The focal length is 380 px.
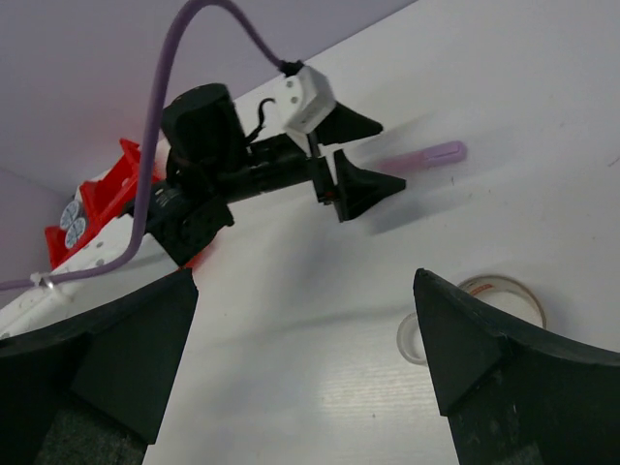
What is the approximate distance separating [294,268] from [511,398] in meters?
0.429

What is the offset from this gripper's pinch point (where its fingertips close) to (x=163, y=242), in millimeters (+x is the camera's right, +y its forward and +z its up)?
(-134, 193, 7)

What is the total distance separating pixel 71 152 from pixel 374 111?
679mm

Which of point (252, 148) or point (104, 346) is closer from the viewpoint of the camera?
point (104, 346)

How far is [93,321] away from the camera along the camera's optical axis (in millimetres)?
91

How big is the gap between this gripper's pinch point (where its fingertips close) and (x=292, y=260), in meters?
0.355

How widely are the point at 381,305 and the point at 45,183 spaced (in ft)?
2.927

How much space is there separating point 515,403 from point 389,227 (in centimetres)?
38.2

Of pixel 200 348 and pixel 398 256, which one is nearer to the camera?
pixel 398 256

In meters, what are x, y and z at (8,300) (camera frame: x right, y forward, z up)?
(-0.631, 0.764, -0.144)

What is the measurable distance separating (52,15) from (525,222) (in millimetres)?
700

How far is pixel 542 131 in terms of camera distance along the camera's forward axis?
400 mm

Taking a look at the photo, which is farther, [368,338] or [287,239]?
[287,239]

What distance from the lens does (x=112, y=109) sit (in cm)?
72.2

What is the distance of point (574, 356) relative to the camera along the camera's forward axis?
0.066 meters

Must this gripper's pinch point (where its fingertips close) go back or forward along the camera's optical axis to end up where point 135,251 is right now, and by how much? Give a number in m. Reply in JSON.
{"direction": "forward", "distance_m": 0.163}

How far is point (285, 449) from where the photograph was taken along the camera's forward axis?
40.9 cm

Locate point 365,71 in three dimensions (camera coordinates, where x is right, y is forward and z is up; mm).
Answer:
(71, 570, 239)

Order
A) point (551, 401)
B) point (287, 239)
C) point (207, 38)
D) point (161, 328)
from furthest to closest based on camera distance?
point (207, 38) > point (287, 239) > point (161, 328) > point (551, 401)

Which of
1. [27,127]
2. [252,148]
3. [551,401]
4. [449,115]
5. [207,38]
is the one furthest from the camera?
[27,127]

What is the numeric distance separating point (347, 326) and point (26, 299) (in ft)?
0.988

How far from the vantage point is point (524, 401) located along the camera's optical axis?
0.226 feet

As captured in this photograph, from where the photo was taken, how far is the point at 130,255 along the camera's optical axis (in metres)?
0.311

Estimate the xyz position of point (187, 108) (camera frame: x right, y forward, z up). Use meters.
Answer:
(-0.115, 0.332, 0.106)

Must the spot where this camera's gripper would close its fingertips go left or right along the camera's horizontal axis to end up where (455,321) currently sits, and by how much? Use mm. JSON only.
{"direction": "right", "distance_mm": 43}

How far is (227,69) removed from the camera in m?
0.661

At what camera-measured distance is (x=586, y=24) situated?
16.60 inches
